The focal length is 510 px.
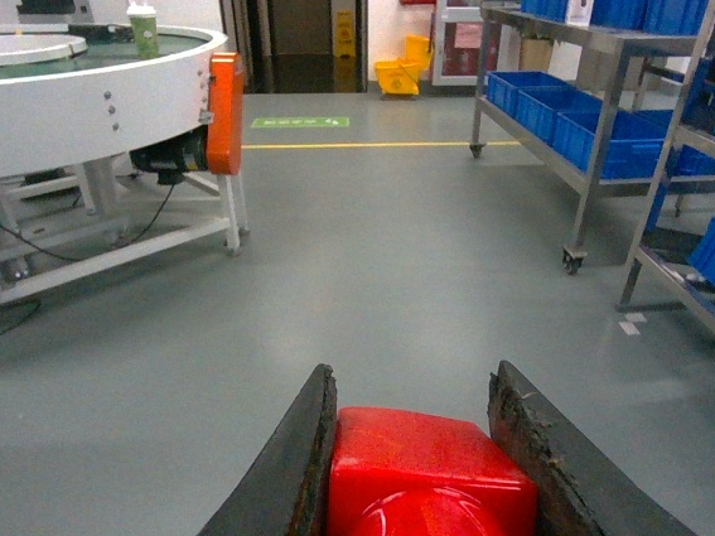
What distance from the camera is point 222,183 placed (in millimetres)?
2076

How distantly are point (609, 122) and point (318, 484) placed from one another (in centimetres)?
199.0

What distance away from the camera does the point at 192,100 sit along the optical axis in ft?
5.723

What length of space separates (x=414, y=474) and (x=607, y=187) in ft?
6.806

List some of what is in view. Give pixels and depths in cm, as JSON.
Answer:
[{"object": "glossy red block", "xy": [425, 483], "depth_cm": 7.6}, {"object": "stainless-steel shelf", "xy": [605, 47], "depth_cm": 172.3}]

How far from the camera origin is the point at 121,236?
230.7 cm

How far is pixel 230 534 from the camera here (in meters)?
0.062

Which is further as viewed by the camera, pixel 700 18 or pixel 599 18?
pixel 599 18

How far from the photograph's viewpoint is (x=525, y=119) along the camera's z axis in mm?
2543

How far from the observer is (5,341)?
5.735 ft

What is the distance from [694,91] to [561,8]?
3.640 feet

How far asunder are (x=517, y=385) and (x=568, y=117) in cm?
241.4

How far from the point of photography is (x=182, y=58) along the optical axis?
5.457 ft

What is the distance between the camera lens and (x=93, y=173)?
2132 millimetres

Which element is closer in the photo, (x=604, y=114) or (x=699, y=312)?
(x=699, y=312)

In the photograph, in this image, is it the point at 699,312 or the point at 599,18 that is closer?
the point at 699,312

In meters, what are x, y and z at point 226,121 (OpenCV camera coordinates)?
(-0.473, -0.528, 1.837)

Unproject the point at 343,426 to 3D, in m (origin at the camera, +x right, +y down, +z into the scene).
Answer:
(-0.002, 0.024, 0.075)
